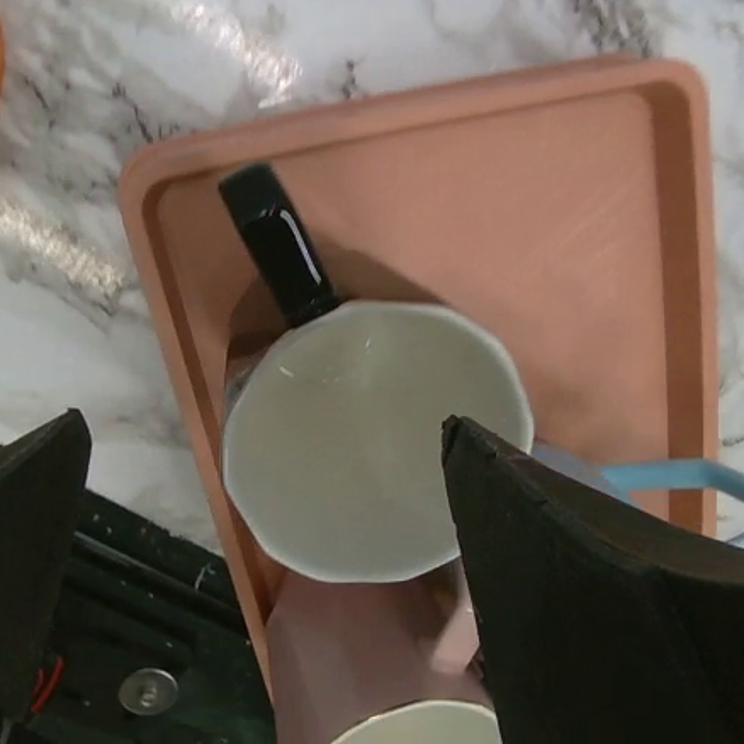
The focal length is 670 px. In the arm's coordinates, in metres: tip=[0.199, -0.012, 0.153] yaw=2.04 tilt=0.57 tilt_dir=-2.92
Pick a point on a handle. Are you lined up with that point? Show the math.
Handle: pixel (272, 230)
Spot straight below the gripper: (257, 398)
Offset right in the picture ≈ 0.006 m
Offset up in the picture ≈ 0.039 m
Picture right, in the arm's axes = (cos(yaw), sin(yaw)) = (cos(2.04), sin(2.04)) = (-0.452, 0.892)
Picture up, in the arm's axes = (-sin(yaw), cos(yaw)) = (-0.892, -0.452)
Move = offset right · picture right + offset up · picture up = 0.006 · (-0.452, 0.892) + 0.039 · (-0.892, -0.452) = (-0.037, -0.012) m
New position = tip + move = (0.199, -0.012) + (-0.037, -0.012) = (0.162, -0.024) m
Length of the move = √((-0.037)² + (-0.012)²) = 0.039 m
Lined up (within 0.02 m)? 0.039 ≥ 0.02, so no
